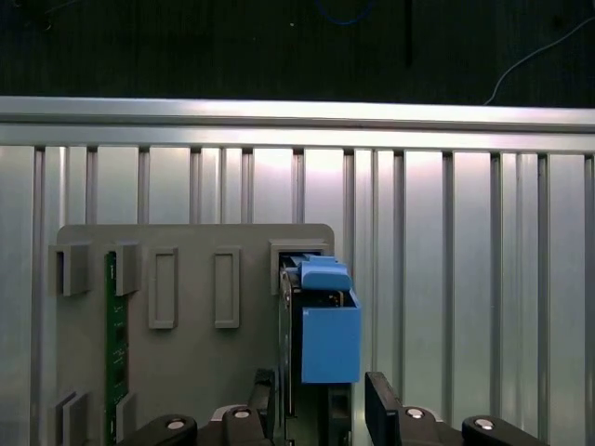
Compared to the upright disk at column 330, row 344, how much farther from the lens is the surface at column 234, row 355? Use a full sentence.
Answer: The surface at column 234, row 355 sits deeper in the scene than the upright disk at column 330, row 344, by 0.147 meters.
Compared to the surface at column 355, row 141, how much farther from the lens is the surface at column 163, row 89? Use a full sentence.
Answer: The surface at column 163, row 89 sits deeper in the scene than the surface at column 355, row 141, by 0.798 meters.
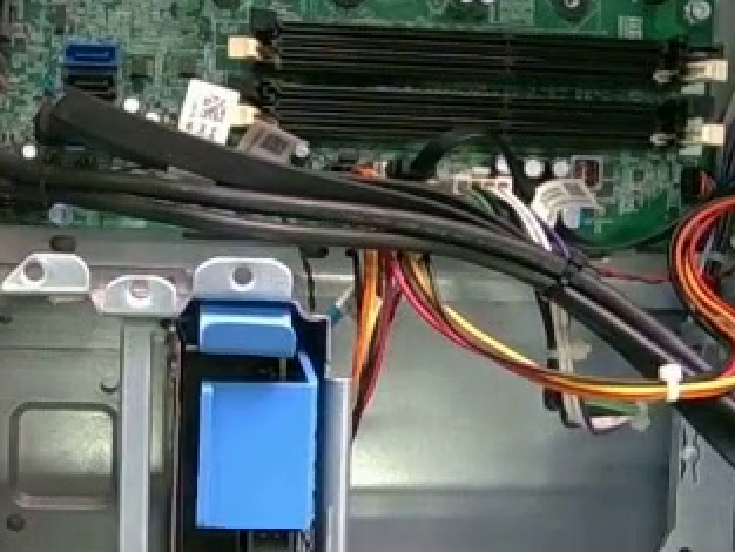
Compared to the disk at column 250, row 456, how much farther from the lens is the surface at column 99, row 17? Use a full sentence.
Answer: The surface at column 99, row 17 sits deeper in the scene than the disk at column 250, row 456, by 0.130 meters.
